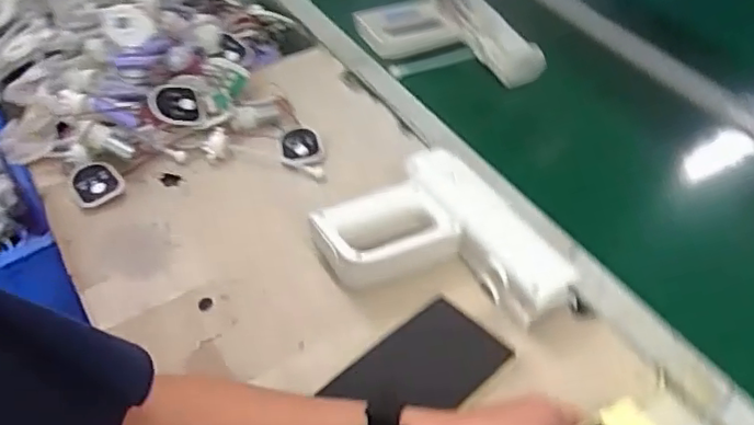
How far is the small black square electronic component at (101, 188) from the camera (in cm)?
74.1
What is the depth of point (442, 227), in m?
0.62
